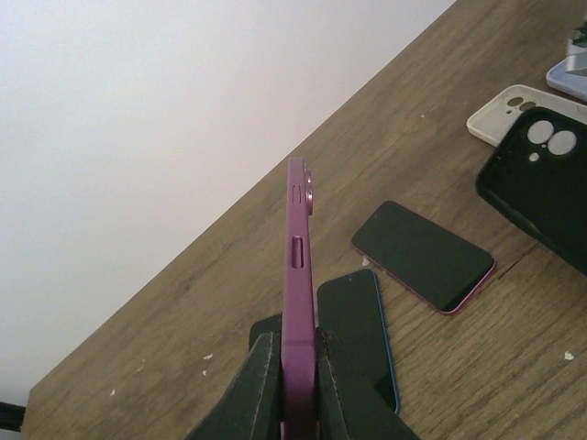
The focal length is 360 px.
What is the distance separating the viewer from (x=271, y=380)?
0.069m

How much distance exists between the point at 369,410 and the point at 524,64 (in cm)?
51.7

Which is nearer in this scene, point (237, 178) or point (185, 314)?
point (185, 314)

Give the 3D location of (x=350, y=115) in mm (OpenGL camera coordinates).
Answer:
(88, 177, -588)

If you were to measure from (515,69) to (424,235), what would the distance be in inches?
10.18

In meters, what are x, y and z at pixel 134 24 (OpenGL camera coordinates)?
(-0.204, 0.250, -0.446)

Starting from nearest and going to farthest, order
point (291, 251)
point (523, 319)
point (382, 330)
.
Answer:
1. point (291, 251)
2. point (523, 319)
3. point (382, 330)

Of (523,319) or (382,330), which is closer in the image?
(523,319)

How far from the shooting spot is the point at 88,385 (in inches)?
22.07

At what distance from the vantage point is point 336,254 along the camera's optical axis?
43.4cm

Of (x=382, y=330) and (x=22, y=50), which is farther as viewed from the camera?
(x=22, y=50)

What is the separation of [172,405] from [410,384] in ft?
0.975

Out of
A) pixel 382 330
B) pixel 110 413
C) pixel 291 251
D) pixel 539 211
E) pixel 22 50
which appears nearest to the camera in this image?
pixel 291 251

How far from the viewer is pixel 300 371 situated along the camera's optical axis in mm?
75

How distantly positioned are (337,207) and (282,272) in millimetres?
113

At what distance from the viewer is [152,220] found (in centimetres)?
58.8

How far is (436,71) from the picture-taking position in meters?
0.529

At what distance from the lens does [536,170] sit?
10.05 inches

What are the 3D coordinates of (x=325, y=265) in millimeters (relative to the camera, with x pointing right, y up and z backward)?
(34, -51, -433)

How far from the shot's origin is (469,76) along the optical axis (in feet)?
1.585

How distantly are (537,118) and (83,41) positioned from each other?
0.490 metres

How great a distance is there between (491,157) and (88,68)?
1.547 feet

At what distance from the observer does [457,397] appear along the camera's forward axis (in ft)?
0.917
